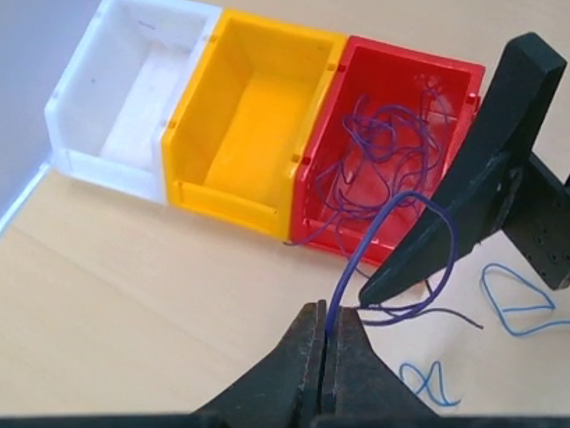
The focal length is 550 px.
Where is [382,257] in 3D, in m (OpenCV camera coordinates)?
(0.081, 0.036, 0.446)

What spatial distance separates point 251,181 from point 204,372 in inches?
7.18

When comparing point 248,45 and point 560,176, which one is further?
point 248,45

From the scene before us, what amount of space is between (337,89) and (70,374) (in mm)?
350

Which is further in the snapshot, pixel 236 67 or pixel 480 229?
pixel 236 67

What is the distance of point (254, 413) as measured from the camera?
76 millimetres

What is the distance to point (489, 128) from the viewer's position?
0.20 m

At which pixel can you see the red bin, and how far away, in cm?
(457, 80), 45.5 cm

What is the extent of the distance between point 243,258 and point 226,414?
1.447ft

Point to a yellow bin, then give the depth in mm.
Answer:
[259,121], 555 mm

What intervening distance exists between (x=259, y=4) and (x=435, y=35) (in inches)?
7.59

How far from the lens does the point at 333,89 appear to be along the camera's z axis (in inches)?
18.23

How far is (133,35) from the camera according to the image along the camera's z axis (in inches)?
22.91

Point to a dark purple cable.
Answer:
[370, 233]

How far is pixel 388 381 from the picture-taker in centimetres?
8.7

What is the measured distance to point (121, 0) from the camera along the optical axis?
0.56 m

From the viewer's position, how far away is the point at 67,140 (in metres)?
0.54

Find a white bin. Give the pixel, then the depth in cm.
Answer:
(133, 80), 60.1 cm

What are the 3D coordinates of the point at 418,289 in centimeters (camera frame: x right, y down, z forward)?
(11.7, 6.6, 46.4)

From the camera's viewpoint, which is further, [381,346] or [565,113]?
[565,113]

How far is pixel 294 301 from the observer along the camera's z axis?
489 mm
